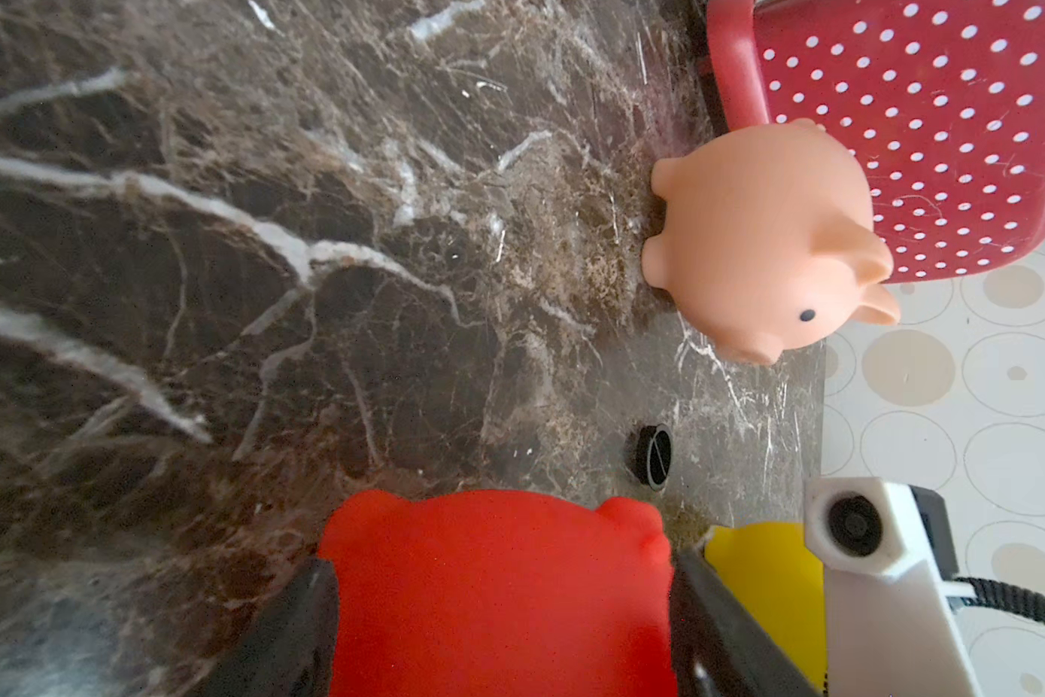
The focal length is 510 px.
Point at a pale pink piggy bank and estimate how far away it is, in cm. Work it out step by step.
Location: (769, 259)
Edges: (725, 136), (794, 348)
Span in the image = sqrt((794 - 725)**2 + (348 - 136)**2) = 223 px
Physical span ~ 10.9 cm
Depth = focal length * physical span / span in the image = 510 * 10.9 / 223 = 24.9 cm
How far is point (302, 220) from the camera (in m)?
0.136
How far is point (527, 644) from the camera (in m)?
0.094
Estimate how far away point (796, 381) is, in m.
0.592
